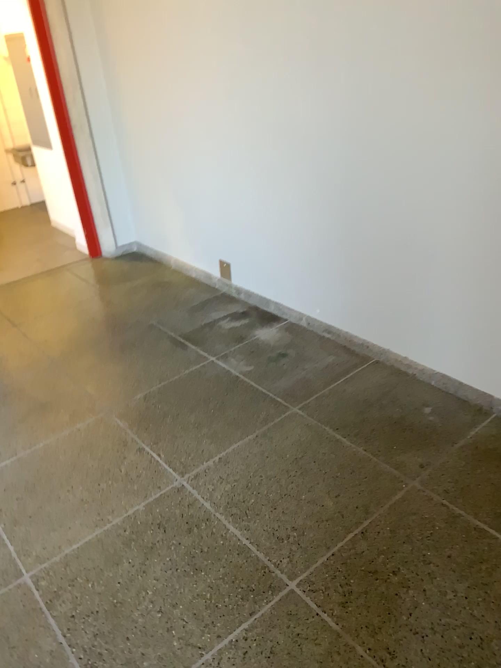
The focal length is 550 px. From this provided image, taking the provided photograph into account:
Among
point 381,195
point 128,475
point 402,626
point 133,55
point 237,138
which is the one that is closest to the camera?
point 402,626

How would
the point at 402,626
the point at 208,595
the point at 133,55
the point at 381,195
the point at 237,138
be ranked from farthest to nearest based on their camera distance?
the point at 133,55, the point at 237,138, the point at 381,195, the point at 208,595, the point at 402,626

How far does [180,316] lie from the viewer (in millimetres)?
3758

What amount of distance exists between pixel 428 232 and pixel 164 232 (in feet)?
8.08

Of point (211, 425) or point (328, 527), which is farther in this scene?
point (211, 425)

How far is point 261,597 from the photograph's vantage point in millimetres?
1864

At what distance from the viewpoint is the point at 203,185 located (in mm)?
3779

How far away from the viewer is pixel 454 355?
2666 mm

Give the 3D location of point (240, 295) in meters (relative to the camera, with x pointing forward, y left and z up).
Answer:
(3.88, 0.06, 0.22)

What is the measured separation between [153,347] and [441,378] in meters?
1.69

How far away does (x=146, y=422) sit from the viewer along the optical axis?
276 centimetres

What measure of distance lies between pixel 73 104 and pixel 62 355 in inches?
83.2

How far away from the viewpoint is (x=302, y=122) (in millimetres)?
2871

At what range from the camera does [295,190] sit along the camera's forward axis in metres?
3.11

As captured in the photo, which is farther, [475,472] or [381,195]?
[381,195]

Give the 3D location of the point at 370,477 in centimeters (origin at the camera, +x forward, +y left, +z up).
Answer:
(230, -50, -62)

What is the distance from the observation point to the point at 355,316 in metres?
3.11

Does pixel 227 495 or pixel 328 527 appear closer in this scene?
pixel 328 527

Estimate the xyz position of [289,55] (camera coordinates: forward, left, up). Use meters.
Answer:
(2.77, -0.20, 1.36)

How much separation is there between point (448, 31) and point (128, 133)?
2865 millimetres

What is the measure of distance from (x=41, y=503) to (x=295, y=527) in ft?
3.51

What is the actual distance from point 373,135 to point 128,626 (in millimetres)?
2227

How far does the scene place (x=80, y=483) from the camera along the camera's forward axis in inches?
95.4
